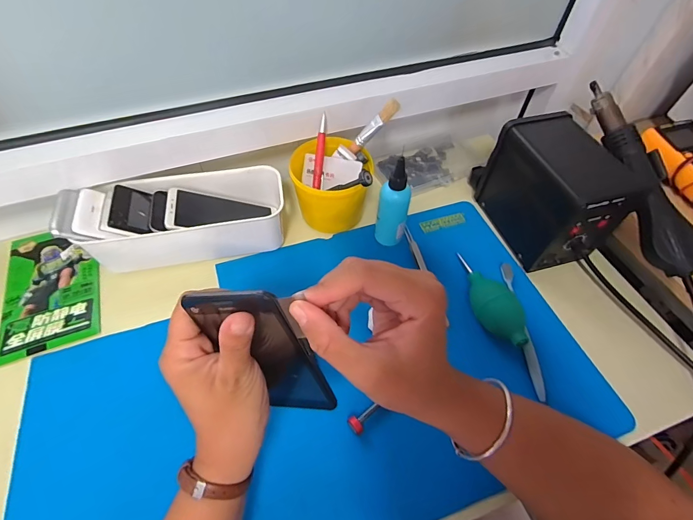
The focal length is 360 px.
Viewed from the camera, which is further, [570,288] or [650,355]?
[570,288]

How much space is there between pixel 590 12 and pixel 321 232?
511 mm

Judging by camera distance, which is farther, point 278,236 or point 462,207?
point 462,207

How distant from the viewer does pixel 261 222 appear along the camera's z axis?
45.2 centimetres

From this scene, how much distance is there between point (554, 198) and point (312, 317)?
0.346 meters

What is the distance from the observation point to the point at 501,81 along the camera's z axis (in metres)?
0.623

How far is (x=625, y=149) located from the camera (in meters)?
0.431

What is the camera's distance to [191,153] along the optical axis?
526mm

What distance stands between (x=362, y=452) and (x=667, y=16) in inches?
26.19

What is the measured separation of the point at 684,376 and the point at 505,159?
1.078ft

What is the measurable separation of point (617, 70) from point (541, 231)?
32.8 centimetres

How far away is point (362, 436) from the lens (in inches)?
14.24

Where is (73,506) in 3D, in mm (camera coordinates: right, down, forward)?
(-276, 249, 363)

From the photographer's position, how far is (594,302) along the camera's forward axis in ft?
1.587

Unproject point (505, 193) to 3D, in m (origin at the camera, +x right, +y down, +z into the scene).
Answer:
(0.217, -0.090, 0.490)

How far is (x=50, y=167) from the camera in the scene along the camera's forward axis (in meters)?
0.456

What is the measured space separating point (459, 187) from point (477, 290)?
0.687ft

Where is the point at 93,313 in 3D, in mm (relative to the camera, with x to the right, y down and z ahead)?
(-308, 66, 438)

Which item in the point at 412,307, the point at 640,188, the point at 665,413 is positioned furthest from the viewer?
the point at 665,413

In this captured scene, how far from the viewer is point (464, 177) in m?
0.588

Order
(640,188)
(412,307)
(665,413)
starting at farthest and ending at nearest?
(665,413) → (640,188) → (412,307)

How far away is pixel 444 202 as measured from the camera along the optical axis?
561 mm
